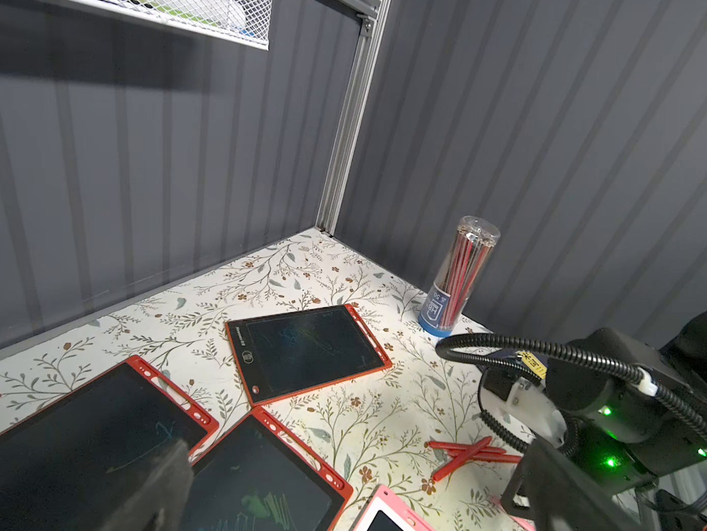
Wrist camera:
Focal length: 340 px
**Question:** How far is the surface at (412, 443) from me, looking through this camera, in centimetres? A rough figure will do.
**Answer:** 44 centimetres

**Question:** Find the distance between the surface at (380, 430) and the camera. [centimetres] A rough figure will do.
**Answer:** 44 centimetres

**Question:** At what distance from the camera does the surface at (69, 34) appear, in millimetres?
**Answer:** 330 millimetres

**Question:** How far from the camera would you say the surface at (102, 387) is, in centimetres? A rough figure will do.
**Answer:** 38 centimetres

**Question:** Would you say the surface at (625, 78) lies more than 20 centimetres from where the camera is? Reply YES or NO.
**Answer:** YES

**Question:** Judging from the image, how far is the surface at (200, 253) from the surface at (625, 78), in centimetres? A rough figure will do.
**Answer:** 74 centimetres

